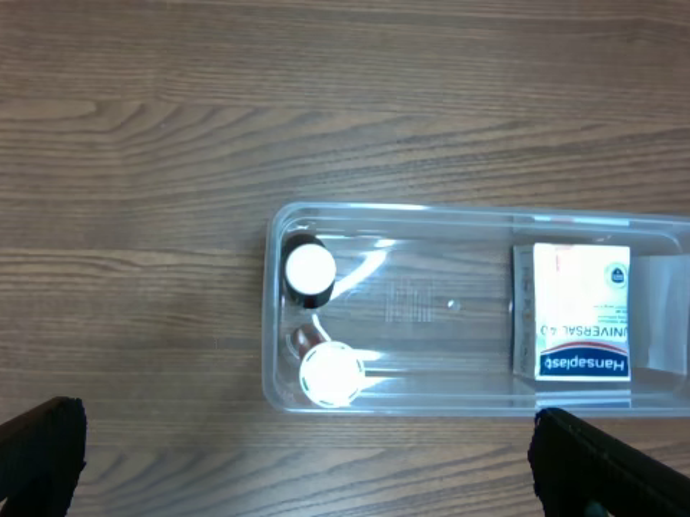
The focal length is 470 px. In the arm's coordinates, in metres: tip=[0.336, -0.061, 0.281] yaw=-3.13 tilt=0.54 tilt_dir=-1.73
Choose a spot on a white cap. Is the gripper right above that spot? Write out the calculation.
White cap: pixel (331, 372)
Where the gripper would land: (270, 329)
Offset right in the picture ≈ 0.028 m
Offset up in the picture ≈ -0.012 m
Picture right, in the arm's axes = (cos(yaw), sin(yaw)) = (cos(-3.13), sin(-3.13)) = (-1.000, -0.012)
Picture up, in the arm's axes = (-sin(yaw), cos(yaw)) = (0.012, -1.000)
Move = offset right × picture right + offset up × picture up = 0.028 × (-1.000, -0.012) + (-0.012) × (0.012, -1.000) = (-0.028, 0.012) m
Target = tip + move = (0.336, -0.061) + (-0.028, 0.012) = (0.308, -0.049) m
Length of the move = √((-0.028)² + 0.012²) = 0.030 m
Lined up (within 0.02 m)? 0.030 ≥ 0.02, so no
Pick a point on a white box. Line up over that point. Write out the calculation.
White box: pixel (571, 346)
Where the gripper would land: (270, 329)
Offset right in the picture ≈ 0.228 m
Offset up in the picture ≈ -0.010 m
Picture right, in the arm's axes = (cos(yaw), sin(yaw)) = (cos(-3.13), sin(-3.13)) = (-1.000, -0.012)
Picture up, in the arm's axes = (-sin(yaw), cos(yaw)) = (0.012, -1.000)
Move = offset right × picture right + offset up × picture up = 0.228 × (-1.000, -0.012) + (-0.010) × (0.012, -1.000) = (-0.228, 0.007) m
Target = tip + move = (0.336, -0.061) + (-0.228, 0.007) = (0.108, -0.054) m
Length of the move = √((-0.228)² + 0.007²) = 0.228 m
Already lined up (within 0.02 m)? 0.228 ≥ 0.02, so no
